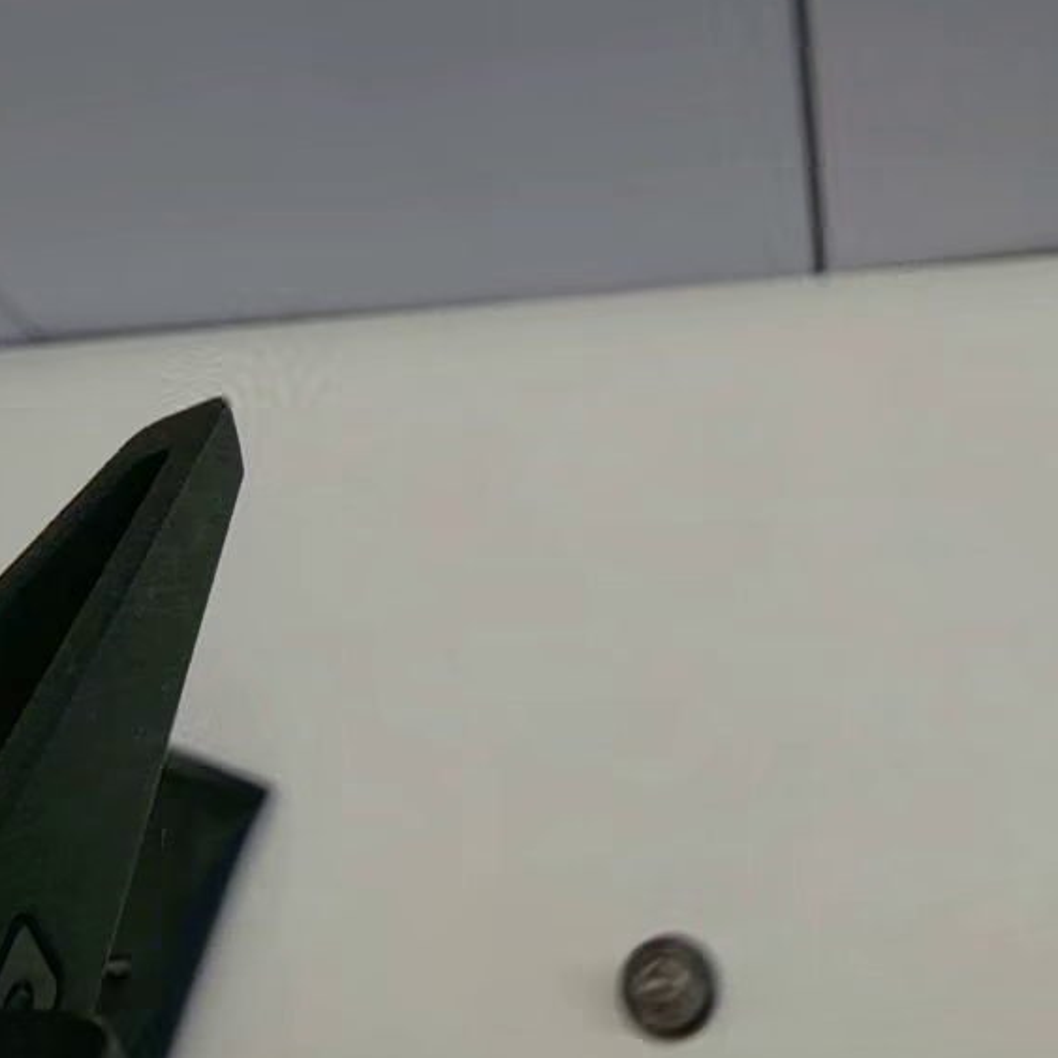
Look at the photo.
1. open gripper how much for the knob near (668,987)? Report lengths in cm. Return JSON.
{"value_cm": 3}
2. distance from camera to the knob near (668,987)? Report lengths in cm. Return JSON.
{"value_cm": 42}
